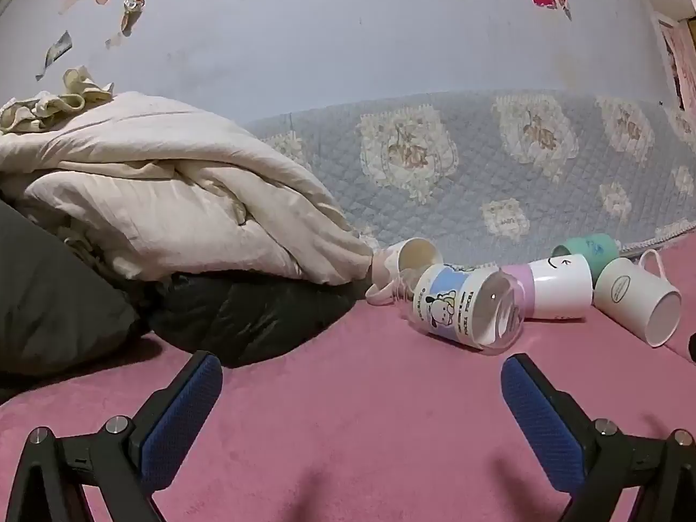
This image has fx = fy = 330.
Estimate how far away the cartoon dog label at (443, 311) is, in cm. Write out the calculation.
Physical size: about 3.2 cm
Endpoints: (440, 293), (446, 325)
Size in pixels = sqrt((446 - 440)^2 + (325 - 293)^2) = 33 px
Distance from the camera = focal length * physical size / size in pixels = 330 * 3.2 / 33 = 32.0 cm
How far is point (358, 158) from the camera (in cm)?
62.3
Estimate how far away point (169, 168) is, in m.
0.344
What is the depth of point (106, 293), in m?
0.287
